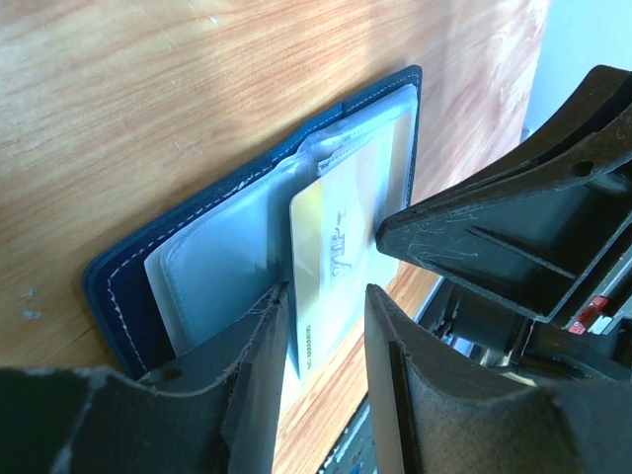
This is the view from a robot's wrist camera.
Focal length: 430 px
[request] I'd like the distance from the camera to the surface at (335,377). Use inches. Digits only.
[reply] 9.3
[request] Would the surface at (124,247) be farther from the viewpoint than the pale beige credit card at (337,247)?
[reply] no
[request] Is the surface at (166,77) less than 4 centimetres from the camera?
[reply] no
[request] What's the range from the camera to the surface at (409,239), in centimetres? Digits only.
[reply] 17.5
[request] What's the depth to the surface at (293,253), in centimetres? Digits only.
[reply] 13.9
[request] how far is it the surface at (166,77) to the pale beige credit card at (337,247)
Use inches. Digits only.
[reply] 3.4
